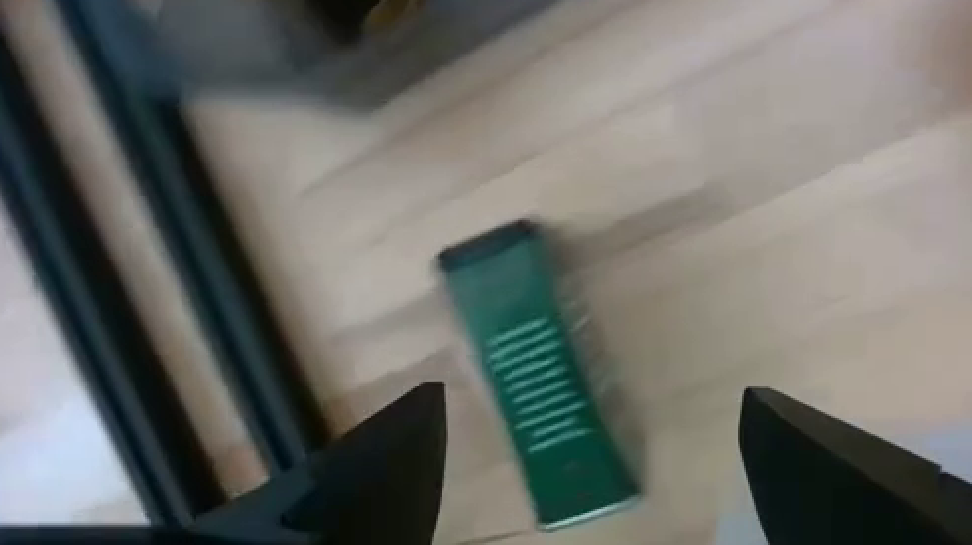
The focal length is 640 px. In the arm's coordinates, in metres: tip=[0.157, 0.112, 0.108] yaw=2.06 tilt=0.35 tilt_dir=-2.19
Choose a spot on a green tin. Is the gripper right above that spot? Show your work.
Green tin: at (540, 403)
Spot straight below the gripper: (597, 366)
Error right in the picture ≈ -0.015 m
Error up in the picture ≈ -0.009 m
Picture right, in the arm's axes = (cos(yaw), sin(yaw)) = (cos(2.06), sin(2.06)) = (-0.470, 0.883)
Picture up, in the arm's axes = (-sin(yaw), cos(yaw)) = (-0.883, -0.470)
Move = error right × picture right + error up × picture up = -0.015 × (-0.470, 0.883) + (-0.009) × (-0.883, -0.470) = (0.015, -0.009) m
Goal = tip + move = (0.157, 0.112) + (0.015, -0.009) = (0.172, 0.103) m
Distance to move = √(0.015² + (-0.009)²) = 0.017 m
Lined up (within 0.02 m)? 0.017 < 0.02, so yes
